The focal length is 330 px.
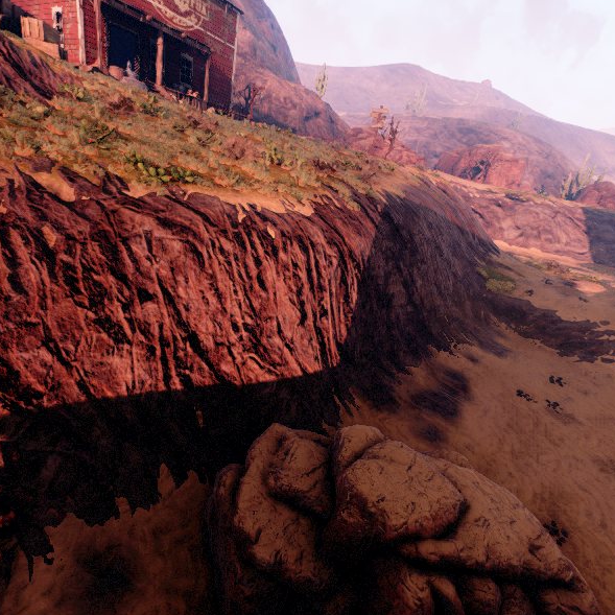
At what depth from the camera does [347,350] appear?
959cm

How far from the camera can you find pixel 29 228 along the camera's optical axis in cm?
571

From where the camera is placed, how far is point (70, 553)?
15.5 ft

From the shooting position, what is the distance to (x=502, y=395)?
10899mm

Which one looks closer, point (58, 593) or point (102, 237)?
point (58, 593)

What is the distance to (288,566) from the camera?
13.3 feet

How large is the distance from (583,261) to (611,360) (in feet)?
77.5

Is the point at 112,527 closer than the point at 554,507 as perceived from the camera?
Yes

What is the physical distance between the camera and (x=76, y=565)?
183 inches

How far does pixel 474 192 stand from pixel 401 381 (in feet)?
110

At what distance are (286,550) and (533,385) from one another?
1122cm

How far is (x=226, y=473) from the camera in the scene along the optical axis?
194 inches

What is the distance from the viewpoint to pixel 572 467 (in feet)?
27.4

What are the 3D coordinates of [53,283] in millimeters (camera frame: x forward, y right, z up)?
(5607, -4225, 406)

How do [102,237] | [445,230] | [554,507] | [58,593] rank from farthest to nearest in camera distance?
[445,230] > [554,507] > [102,237] > [58,593]

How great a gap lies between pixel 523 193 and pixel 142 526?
4339 centimetres

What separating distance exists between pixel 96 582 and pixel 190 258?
5.22 meters

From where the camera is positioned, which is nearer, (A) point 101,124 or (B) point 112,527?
(B) point 112,527

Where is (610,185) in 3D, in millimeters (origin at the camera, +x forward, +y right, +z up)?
(39232, 36200, 14634)

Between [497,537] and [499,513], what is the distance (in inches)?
19.4

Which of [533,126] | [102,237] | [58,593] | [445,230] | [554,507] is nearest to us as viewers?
[58,593]

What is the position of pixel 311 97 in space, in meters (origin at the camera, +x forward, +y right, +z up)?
(41.35, 0.53, 26.36)

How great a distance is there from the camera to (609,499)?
7.57m
